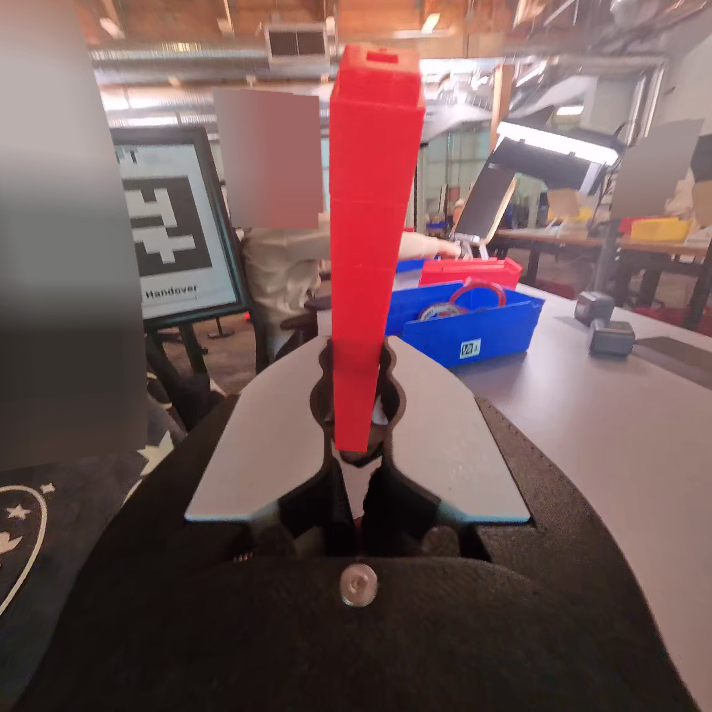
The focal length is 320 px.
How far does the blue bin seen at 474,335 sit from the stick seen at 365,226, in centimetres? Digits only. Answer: 51.5
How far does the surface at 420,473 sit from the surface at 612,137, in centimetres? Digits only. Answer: 101.3
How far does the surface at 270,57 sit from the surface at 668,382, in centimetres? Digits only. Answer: 472.0
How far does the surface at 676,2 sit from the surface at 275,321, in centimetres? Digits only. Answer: 526.0
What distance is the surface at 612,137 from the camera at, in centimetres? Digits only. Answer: 73.5
